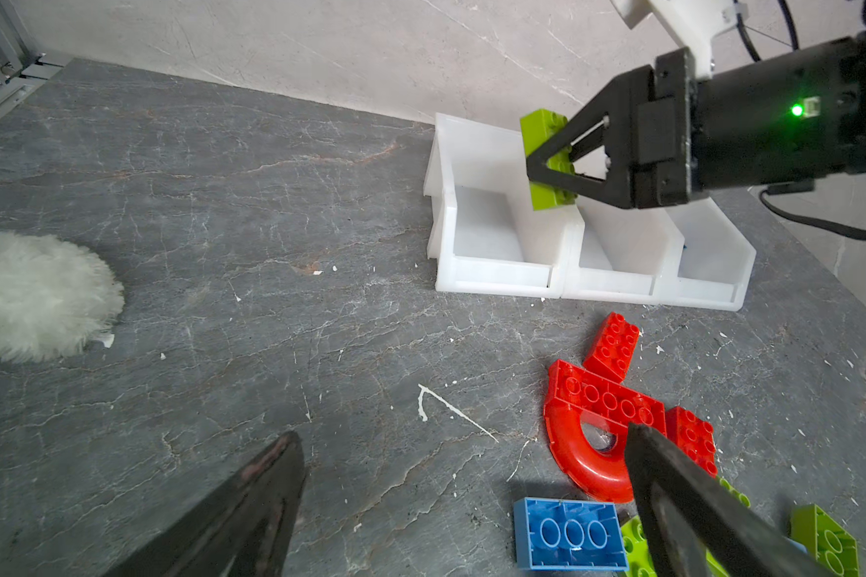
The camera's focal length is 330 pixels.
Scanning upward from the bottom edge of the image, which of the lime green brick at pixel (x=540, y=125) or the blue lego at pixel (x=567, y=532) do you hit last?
the lime green brick
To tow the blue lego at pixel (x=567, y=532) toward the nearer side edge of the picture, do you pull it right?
yes
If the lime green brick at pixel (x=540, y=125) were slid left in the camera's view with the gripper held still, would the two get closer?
yes
